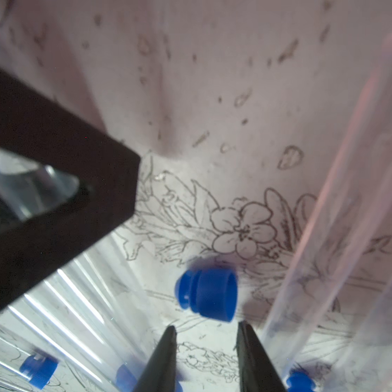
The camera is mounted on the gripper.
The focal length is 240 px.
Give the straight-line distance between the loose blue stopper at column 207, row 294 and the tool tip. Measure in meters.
0.026 m from the fingertips.
